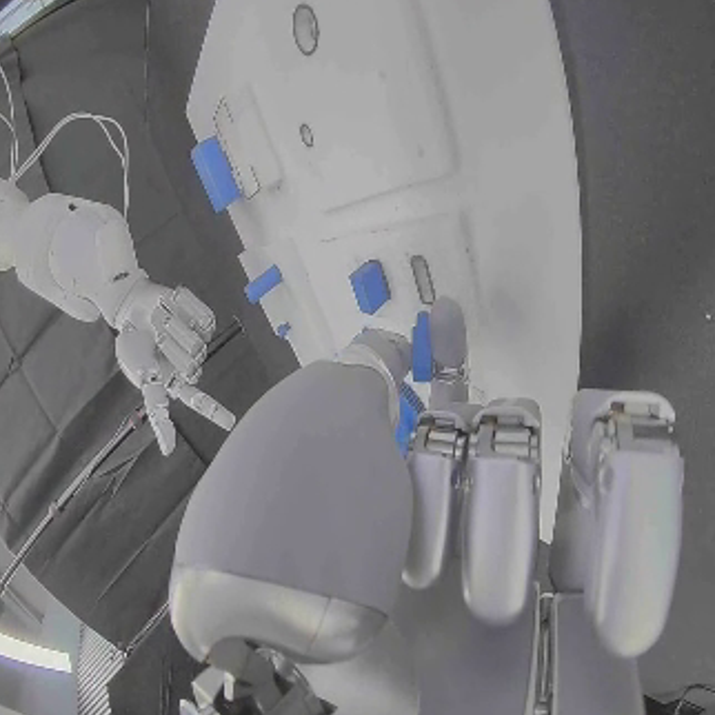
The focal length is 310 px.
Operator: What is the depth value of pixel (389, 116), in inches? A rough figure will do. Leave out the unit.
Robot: 4
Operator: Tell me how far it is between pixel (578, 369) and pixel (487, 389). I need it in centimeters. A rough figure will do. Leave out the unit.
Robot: 6
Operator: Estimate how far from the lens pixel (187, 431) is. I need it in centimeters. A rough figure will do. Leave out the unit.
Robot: 110
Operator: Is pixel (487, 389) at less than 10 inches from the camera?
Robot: yep
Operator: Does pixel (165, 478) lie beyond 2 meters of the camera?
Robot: nope
